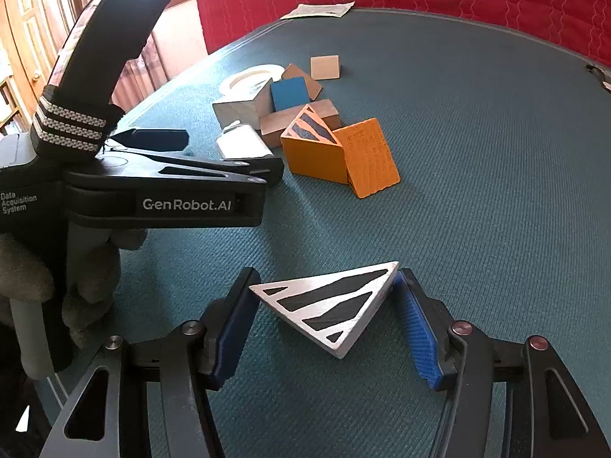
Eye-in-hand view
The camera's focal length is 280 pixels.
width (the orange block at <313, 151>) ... 46 mm
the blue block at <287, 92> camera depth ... 225 mm
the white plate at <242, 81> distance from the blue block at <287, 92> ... 68 mm
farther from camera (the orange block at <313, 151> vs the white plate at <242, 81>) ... The white plate
